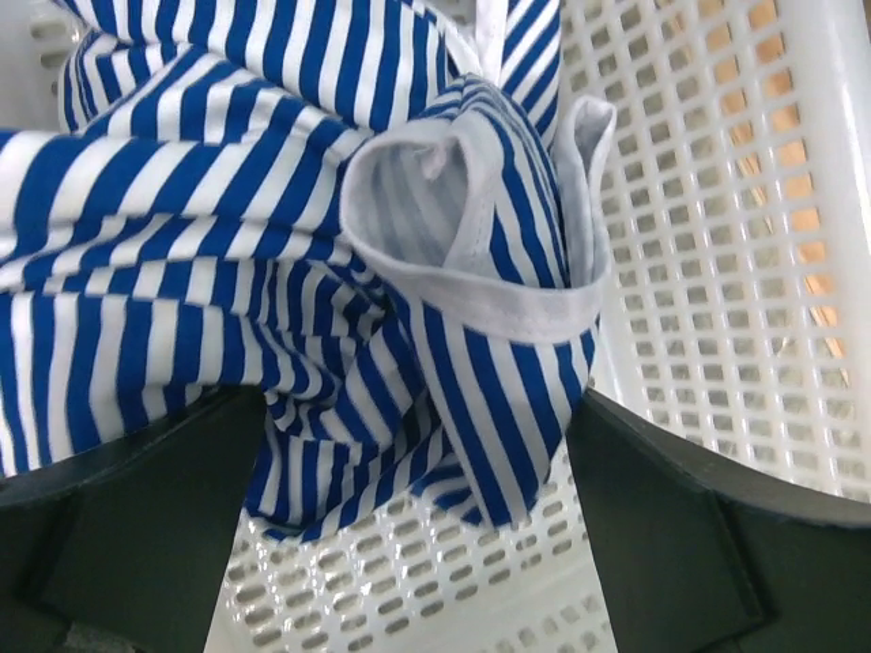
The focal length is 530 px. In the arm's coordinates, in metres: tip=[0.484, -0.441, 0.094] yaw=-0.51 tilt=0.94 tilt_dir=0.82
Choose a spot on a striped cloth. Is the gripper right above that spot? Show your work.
Striped cloth: pixel (286, 203)
Where the gripper would land: (412, 393)
Offset right in the picture ≈ -0.035 m
Offset up in the picture ≈ 0.044 m
Picture right, in the arm's axes = (cos(yaw), sin(yaw)) = (cos(-0.51), sin(-0.51)) = (0.873, -0.488)
Picture up, in the arm's axes = (-sin(yaw), cos(yaw)) = (0.488, 0.873)
Move = offset right * picture right + offset up * picture up = -0.035 * (0.873, -0.488) + 0.044 * (0.488, 0.873) = (-0.009, 0.055) m
Target = tip + move = (0.484, -0.441) + (-0.009, 0.055) = (0.475, -0.386) m
Length of the move = sqrt((-0.009)^2 + 0.055^2) = 0.056 m
Lined up (within 0.02 m)? 0.056 >= 0.02, so no
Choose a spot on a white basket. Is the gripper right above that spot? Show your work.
White basket: pixel (736, 196)
Where the gripper would land: (412, 393)
Offset right in the picture ≈ 0.118 m
Offset up in the picture ≈ 0.067 m
Picture right, in the arm's axes = (cos(yaw), sin(yaw)) = (cos(-0.51), sin(-0.51)) = (0.873, -0.488)
Picture up, in the arm's axes = (-sin(yaw), cos(yaw)) = (0.488, 0.873)
Move = offset right * picture right + offset up * picture up = 0.118 * (0.873, -0.488) + 0.067 * (0.488, 0.873) = (0.136, 0.001) m
Target = tip + move = (0.484, -0.441) + (0.136, 0.001) = (0.620, -0.440) m
Length of the move = sqrt(0.136^2 + 0.001^2) = 0.136 m
Lined up (within 0.02 m)? 0.136 >= 0.02, so no
